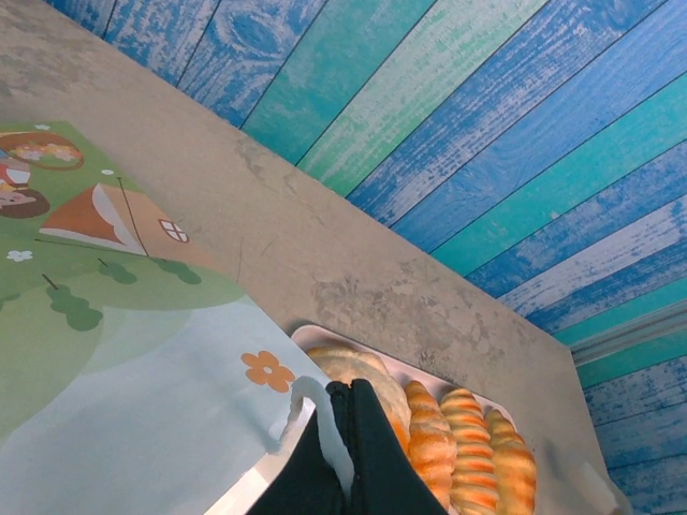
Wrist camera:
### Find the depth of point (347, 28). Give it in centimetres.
The camera is 48.9 cm from point (347, 28).

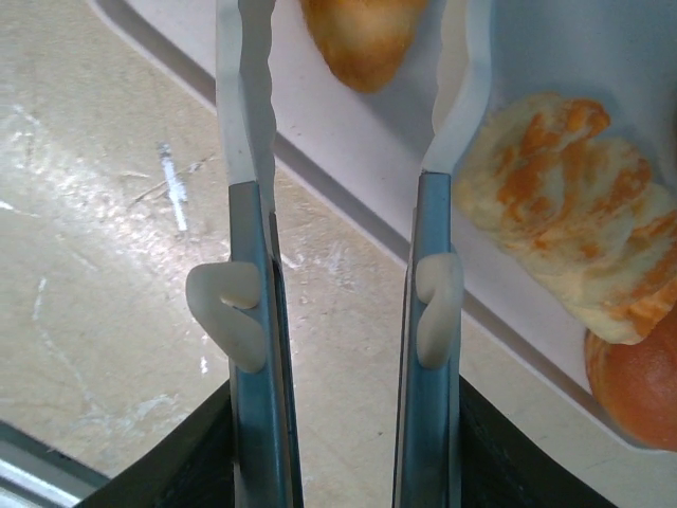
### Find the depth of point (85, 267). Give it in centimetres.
The camera is 18.5 cm from point (85, 267).

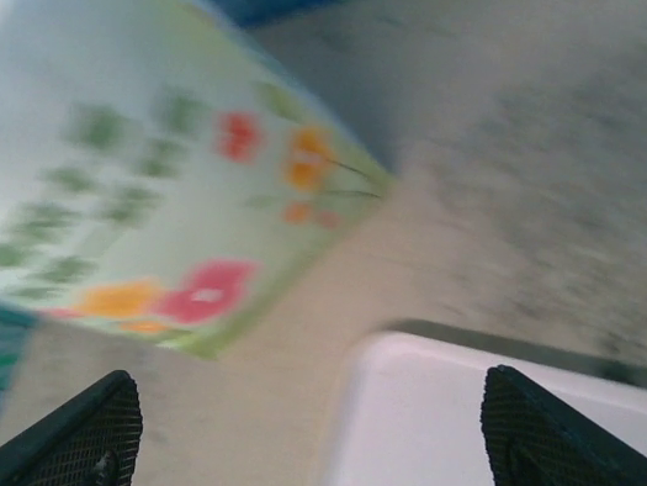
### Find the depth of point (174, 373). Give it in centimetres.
The camera is 41.1 cm from point (174, 373).

